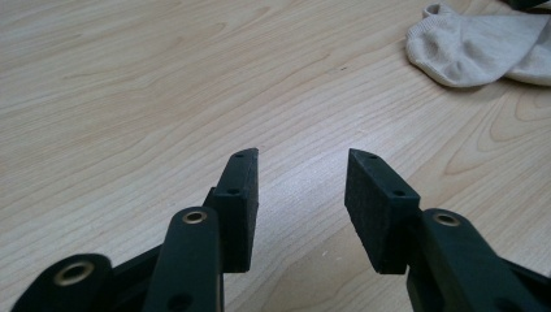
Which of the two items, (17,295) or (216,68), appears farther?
(216,68)

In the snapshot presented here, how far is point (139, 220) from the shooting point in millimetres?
150

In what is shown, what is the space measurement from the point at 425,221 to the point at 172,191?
132 millimetres

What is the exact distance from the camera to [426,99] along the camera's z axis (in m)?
0.20

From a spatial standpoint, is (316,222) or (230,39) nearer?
(316,222)

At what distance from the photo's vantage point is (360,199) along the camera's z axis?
0.302ft

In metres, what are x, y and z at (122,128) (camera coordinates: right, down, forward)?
(-0.101, -0.018, 0.187)

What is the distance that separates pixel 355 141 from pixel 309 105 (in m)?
0.04

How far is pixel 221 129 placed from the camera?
18.6 centimetres

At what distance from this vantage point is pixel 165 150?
0.580 ft

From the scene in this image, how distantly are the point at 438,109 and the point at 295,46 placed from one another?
4.81 inches

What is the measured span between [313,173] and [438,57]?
0.495ft

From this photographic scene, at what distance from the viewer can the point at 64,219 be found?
15.0 cm

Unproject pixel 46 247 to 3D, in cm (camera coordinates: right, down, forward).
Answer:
(-11.6, 4.7, 14.2)

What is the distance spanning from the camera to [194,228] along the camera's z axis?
66mm

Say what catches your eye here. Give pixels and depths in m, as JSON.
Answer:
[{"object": "folded cream sock", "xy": [471, 44], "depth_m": 0.226}]

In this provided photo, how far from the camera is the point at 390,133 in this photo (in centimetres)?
18.3
